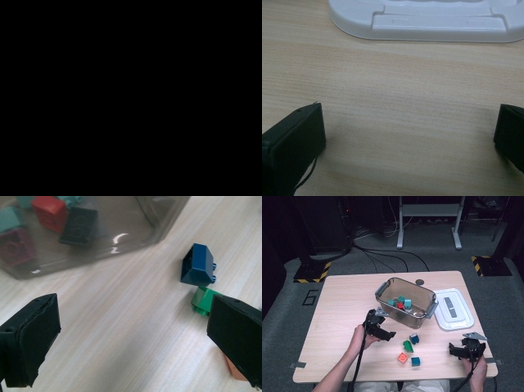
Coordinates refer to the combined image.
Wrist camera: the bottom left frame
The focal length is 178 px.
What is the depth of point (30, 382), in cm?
6.8
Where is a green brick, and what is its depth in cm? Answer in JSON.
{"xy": [203, 300], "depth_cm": 16.2}
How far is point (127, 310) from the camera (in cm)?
18.8
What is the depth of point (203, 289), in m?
0.170
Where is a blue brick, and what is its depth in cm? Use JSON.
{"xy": [197, 264], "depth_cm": 17.5}
